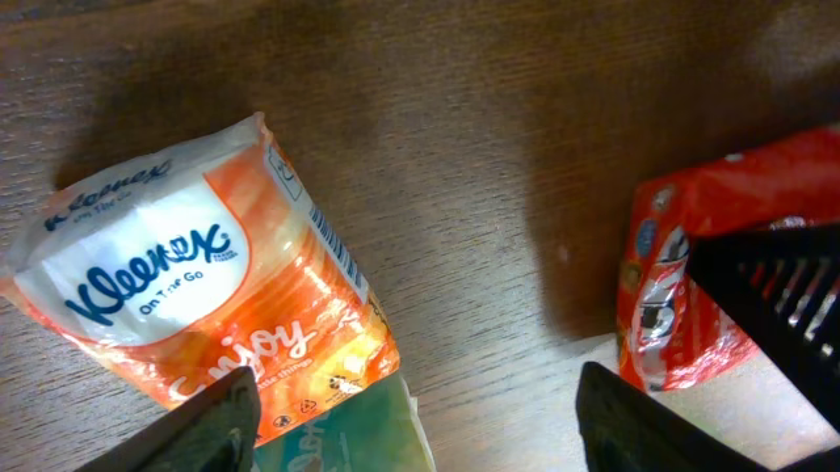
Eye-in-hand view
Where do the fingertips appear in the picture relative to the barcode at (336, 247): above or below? below
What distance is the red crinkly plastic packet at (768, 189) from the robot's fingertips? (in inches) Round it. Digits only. 5
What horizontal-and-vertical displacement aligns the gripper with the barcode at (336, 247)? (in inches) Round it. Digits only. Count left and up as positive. (1, 1)
